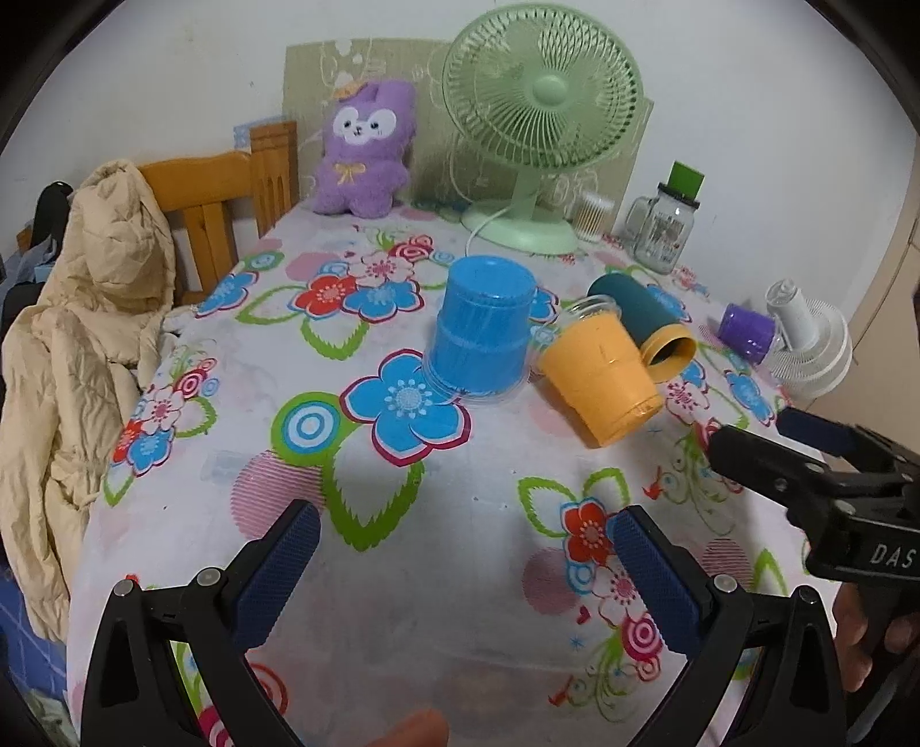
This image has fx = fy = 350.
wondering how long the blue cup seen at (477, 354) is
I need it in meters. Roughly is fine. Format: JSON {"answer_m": 0.09}
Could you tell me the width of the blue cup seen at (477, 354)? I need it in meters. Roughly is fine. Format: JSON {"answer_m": 0.06}
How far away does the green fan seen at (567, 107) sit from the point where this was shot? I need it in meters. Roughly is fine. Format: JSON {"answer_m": 0.25}
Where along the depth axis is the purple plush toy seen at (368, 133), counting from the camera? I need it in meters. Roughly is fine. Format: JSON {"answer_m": 0.36}
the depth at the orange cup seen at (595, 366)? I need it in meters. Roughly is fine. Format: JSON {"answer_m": 0.20}
